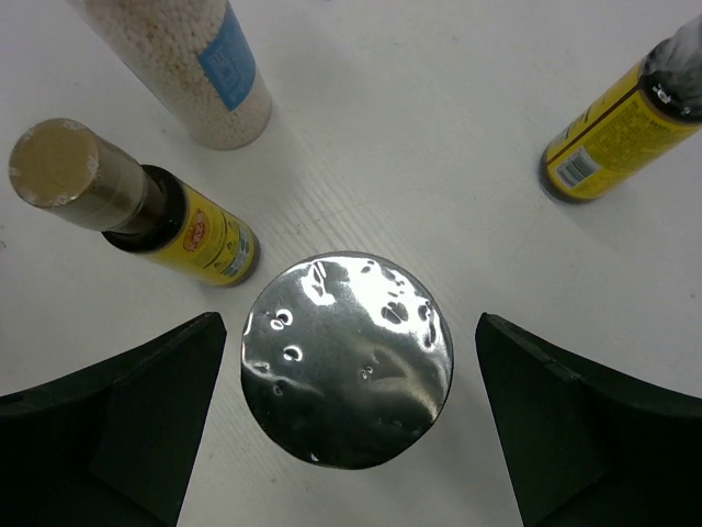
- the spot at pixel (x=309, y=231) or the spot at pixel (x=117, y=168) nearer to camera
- The spot at pixel (x=117, y=168).
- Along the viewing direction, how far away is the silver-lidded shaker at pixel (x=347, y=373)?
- ~10.8 cm.
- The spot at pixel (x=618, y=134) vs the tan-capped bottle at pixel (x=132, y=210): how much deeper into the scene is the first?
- ~4.9 cm.
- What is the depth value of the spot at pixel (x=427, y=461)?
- ~24.4 cm.
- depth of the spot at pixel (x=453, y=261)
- ~26.1 cm.
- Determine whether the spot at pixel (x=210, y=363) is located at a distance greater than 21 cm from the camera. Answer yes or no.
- No.
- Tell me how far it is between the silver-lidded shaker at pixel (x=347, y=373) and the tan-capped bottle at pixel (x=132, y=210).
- ~9.0 cm.
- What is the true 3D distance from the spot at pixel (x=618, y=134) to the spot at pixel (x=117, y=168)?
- ~20.2 cm.
